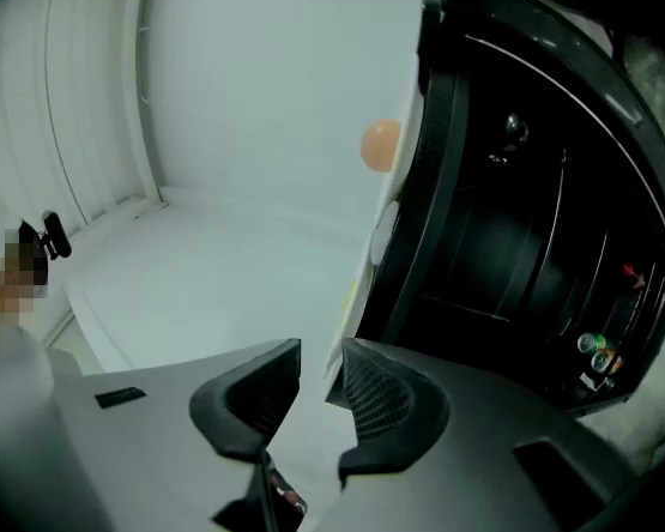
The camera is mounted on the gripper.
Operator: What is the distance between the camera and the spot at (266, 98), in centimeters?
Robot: 54.6 centimeters
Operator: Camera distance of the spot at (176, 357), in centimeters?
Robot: 44.5 centimeters
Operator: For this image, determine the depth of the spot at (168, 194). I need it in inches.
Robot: 39.7 inches
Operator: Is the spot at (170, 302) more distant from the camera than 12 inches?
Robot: yes
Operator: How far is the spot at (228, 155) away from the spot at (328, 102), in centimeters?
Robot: 58.6 centimeters
